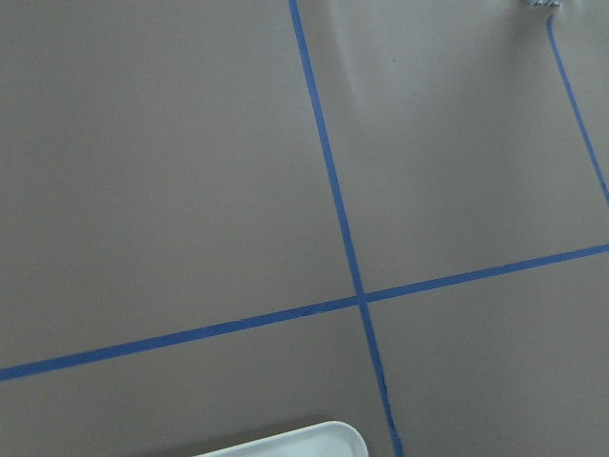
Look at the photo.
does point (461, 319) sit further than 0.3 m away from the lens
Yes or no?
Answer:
yes
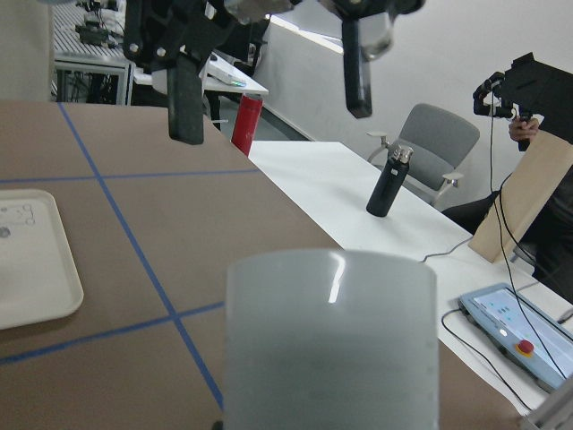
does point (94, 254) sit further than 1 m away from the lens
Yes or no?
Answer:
no
